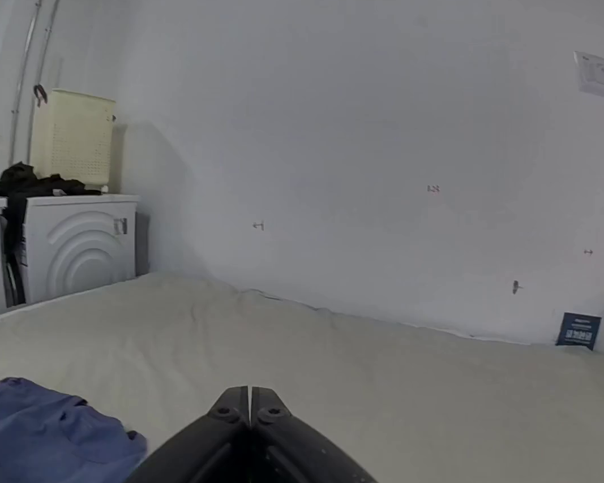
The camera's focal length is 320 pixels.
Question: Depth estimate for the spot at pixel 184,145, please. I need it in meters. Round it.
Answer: I'd say 1.38 meters.

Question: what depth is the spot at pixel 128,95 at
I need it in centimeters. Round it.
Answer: About 150 centimeters from the camera.

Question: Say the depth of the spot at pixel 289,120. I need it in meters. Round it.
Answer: The depth is 1.19 meters.

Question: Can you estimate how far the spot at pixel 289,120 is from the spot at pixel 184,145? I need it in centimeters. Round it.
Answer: Somewhere around 53 centimeters.

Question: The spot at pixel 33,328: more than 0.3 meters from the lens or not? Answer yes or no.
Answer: yes

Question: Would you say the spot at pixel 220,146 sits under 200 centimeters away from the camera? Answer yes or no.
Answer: yes

